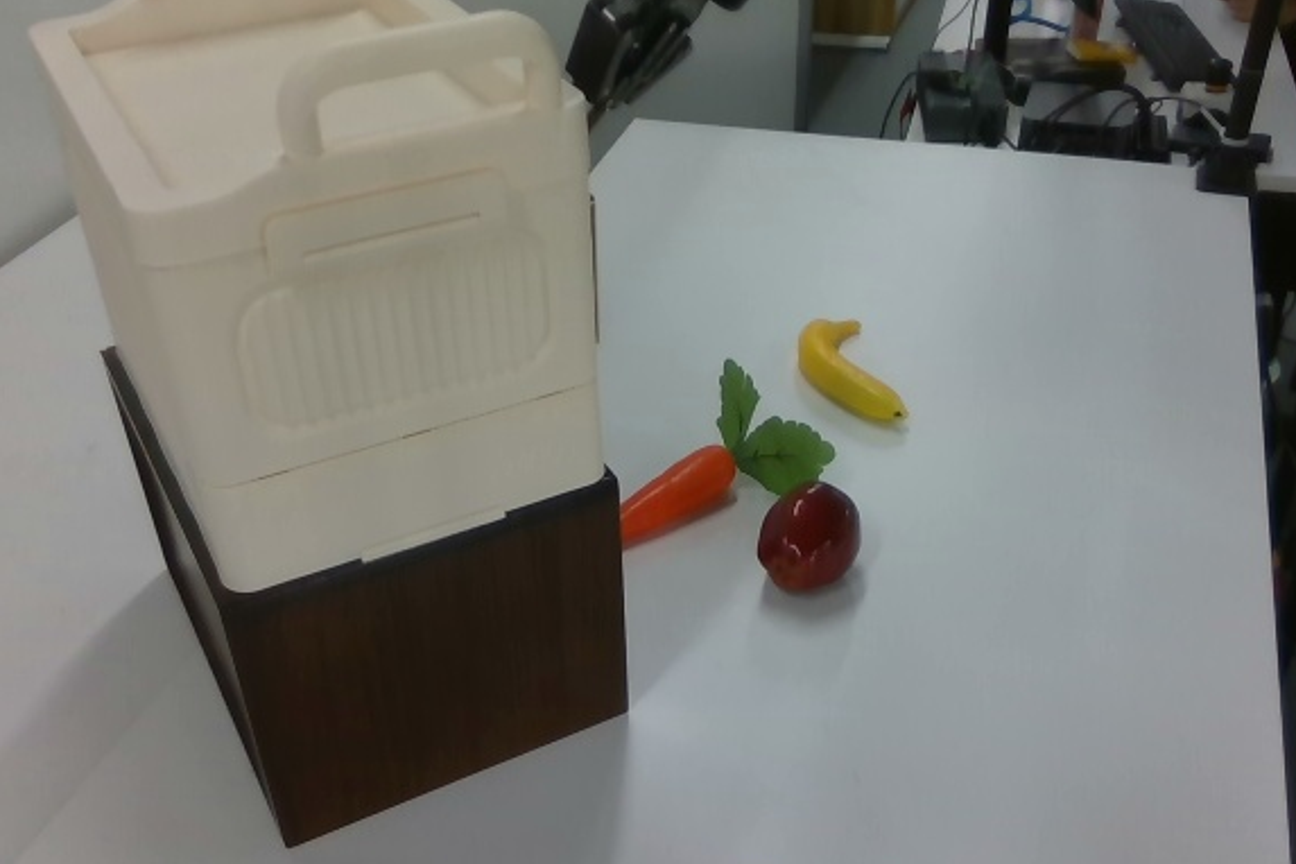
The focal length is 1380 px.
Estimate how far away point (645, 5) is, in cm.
76.8
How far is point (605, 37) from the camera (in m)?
0.765
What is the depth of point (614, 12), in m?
0.759
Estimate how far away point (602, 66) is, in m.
0.780
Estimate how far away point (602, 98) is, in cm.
81.5
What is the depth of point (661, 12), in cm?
78.2
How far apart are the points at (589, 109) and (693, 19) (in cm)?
8.4
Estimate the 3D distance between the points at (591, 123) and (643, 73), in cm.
4.3
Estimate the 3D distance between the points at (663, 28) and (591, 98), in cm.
5.9
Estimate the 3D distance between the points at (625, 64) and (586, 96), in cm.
3.0
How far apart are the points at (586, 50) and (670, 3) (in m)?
0.055
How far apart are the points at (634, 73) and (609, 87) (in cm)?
1.7
